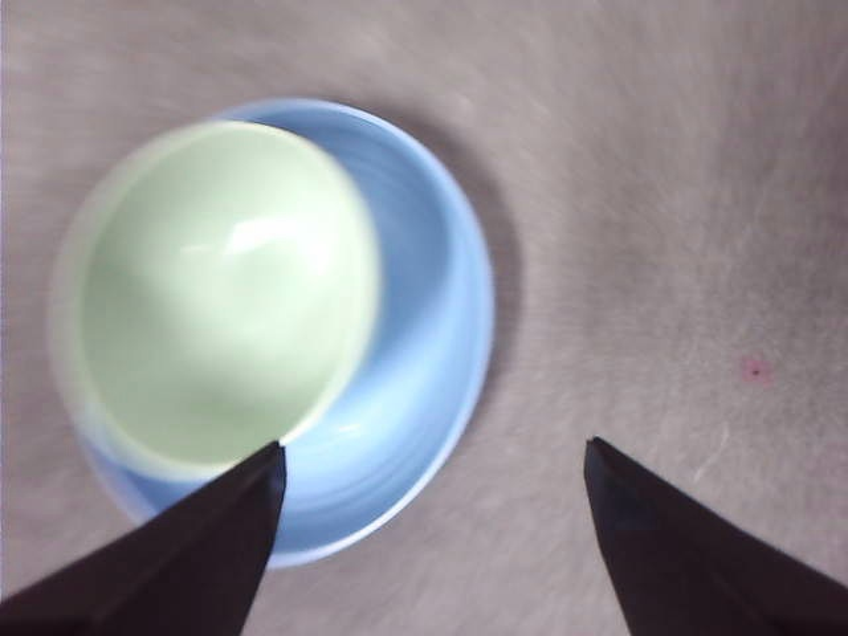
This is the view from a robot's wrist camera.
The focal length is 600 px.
Operator: Tell me whether the green bowl near (219, 293) is left or right of the end effector.
Robot: left
Operator: With 0.07m more along my pointing direction, would I still be short of the green bowl near (219, 293)?
Robot: yes
